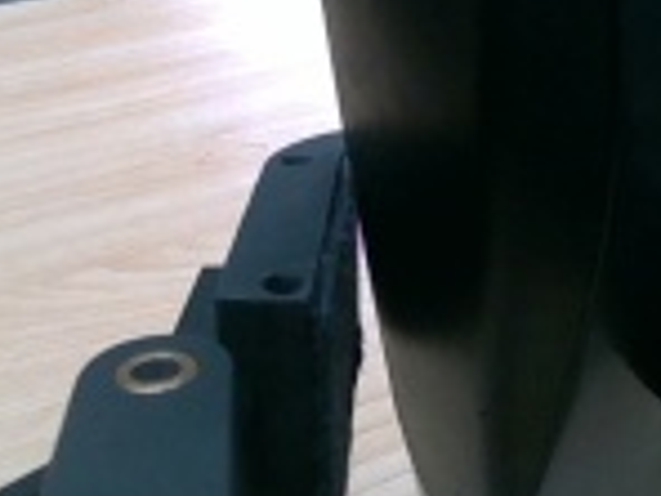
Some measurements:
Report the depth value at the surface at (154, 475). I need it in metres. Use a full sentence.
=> The distance from the camera to the surface at (154, 475) is 0.064 m.
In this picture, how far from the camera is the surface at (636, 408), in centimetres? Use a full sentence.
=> The distance from the camera to the surface at (636, 408) is 8.4 cm.
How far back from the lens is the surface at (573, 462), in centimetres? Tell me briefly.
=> The surface at (573, 462) sits 8.5 cm from the camera.
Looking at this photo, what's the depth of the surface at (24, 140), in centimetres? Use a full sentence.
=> Looking through the camera, the surface at (24, 140) is about 44.2 cm away.
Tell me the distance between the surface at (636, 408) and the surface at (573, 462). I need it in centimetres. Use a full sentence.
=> The direct distance between the surface at (636, 408) and the surface at (573, 462) works out to 0.7 cm.
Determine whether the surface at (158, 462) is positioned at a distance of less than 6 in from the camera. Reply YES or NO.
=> YES
